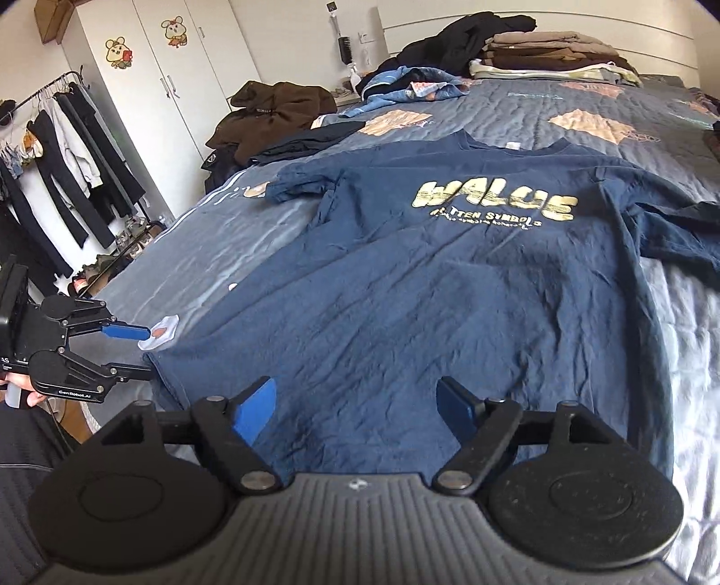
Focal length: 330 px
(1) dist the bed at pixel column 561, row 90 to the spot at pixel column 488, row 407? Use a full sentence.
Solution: Taking depth into account, the bed at pixel column 561, row 90 and the spot at pixel column 488, row 407 are 46.3 in apart.
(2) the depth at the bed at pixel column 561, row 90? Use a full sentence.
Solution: The distance from the camera to the bed at pixel column 561, row 90 is 30.4 in.
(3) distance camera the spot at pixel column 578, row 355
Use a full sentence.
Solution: The camera sees the spot at pixel column 578, row 355 at a depth of 8.2 in.
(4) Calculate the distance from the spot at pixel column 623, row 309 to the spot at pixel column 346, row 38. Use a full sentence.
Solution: The estimated distance from the spot at pixel column 346, row 38 to the spot at pixel column 623, row 309 is 84.7 in.
